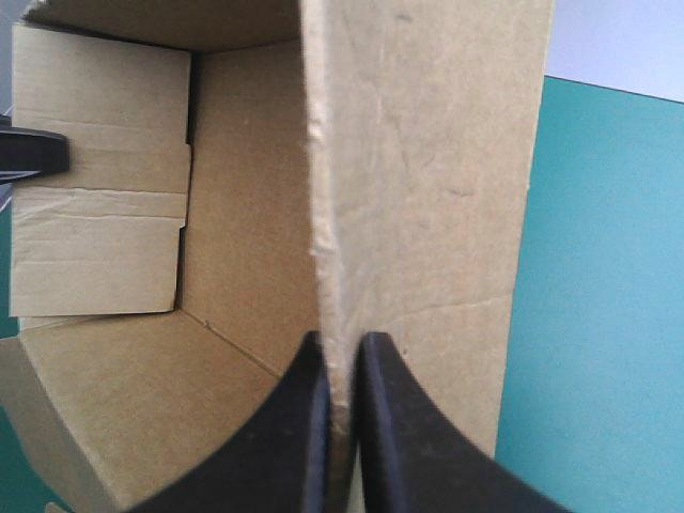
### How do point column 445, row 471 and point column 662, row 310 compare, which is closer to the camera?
Point column 445, row 471

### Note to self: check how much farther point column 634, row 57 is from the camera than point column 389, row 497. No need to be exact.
47 centimeters

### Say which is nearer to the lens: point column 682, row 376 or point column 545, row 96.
Point column 682, row 376

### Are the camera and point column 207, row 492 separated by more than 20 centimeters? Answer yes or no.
No

